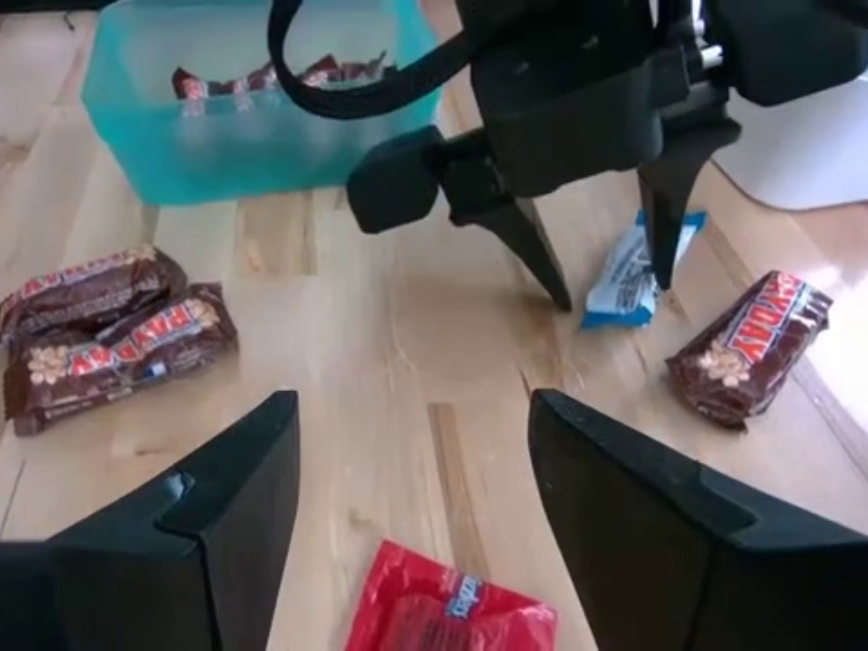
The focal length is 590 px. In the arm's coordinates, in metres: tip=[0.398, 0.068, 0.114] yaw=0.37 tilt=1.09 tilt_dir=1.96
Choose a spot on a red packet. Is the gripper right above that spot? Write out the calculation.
Red packet: at (449, 608)
Spot straight below the gripper: (422, 610)
Offset right in the picture ~ 0.009 m
Offset up in the picture ~ 0.001 m
Picture right, in the arm's axes = (cos(yaw), sin(yaw)) = (cos(0.37), sin(0.37)) = (0.932, 0.362)
Picture up, in the arm's axes = (-sin(yaw), cos(yaw)) = (-0.362, 0.932)
Move = offset right * picture right + offset up * picture up = 0.009 * (0.932, 0.362) + 0.001 * (-0.362, 0.932) = (0.008, 0.004) m
Target = tip + move = (0.398, 0.068) + (0.008, 0.004) = (0.406, 0.072) m
Distance to move = sqrt(0.008**2 + 0.004**2) = 0.009 m
Lined up (within 0.02 m)? 0.009 < 0.02, so yes
